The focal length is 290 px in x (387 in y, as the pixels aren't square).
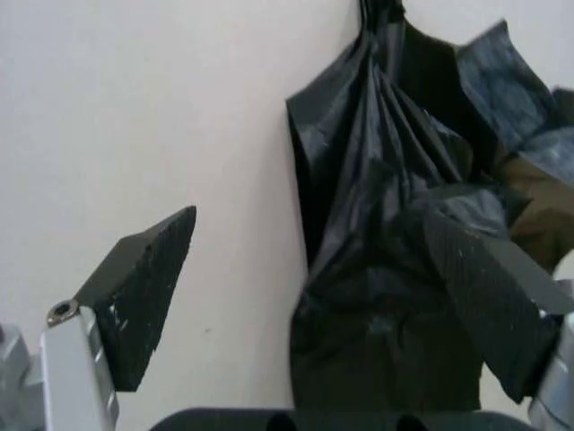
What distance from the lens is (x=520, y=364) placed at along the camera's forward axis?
0.07 metres

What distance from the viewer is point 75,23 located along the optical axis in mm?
296

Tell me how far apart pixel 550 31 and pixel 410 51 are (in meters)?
0.32

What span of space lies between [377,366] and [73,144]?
0.44m

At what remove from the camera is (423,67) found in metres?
0.39

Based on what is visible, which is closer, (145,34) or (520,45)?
(145,34)

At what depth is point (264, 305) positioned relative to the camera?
41.1cm

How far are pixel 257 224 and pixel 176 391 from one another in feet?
0.66

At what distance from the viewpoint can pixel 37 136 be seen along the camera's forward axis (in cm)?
30.1

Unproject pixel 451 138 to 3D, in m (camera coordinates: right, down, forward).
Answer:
(0.221, -0.078, 0.384)

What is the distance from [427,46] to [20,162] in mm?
490

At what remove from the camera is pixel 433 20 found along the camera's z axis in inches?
16.77

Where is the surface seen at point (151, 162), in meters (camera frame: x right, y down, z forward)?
(-0.156, -0.047, 0.339)

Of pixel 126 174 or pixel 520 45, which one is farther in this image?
pixel 520 45

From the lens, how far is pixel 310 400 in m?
0.43

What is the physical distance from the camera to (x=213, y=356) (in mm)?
398

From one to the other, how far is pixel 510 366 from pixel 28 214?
40.7cm

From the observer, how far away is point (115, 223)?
13.24 inches

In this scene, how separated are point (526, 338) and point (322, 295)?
1.088ft

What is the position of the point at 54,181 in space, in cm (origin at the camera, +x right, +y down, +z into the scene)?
(-24.8, -2.9, 31.2)

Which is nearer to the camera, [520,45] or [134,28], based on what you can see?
[134,28]
